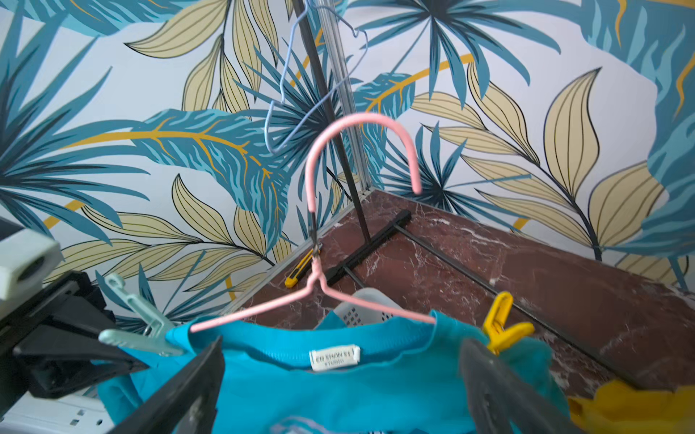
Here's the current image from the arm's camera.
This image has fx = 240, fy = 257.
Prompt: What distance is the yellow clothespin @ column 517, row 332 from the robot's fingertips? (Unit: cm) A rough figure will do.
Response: 15 cm

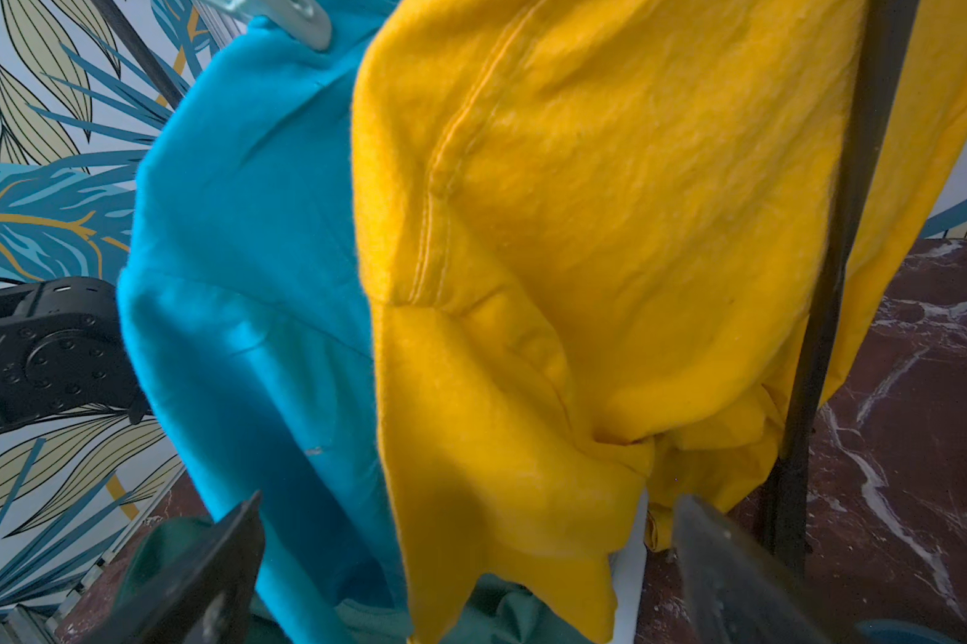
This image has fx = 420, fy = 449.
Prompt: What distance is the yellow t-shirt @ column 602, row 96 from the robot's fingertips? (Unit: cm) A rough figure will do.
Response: 12 cm

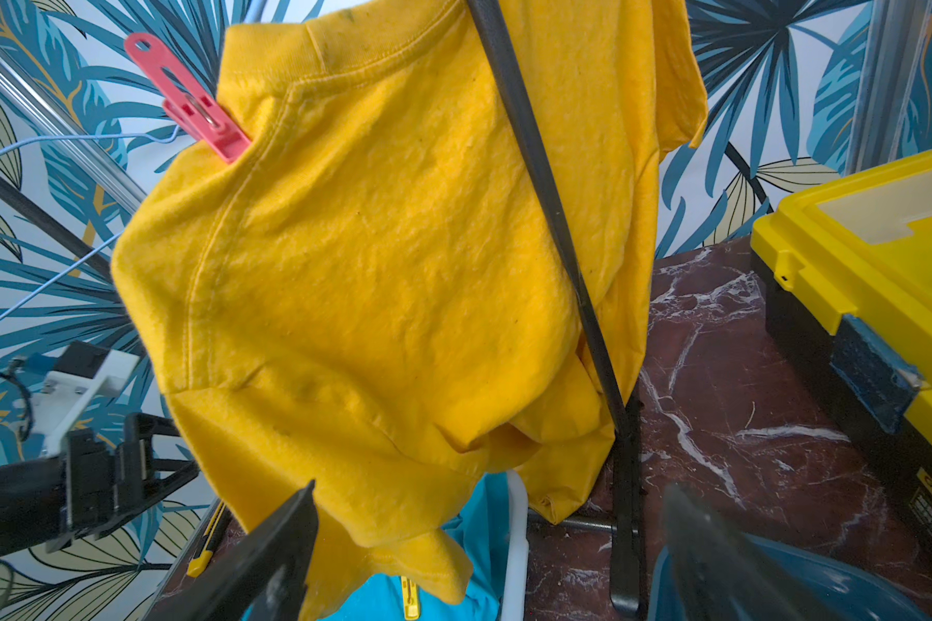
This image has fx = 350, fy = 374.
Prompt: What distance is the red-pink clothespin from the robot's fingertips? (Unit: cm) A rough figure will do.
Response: 17 cm

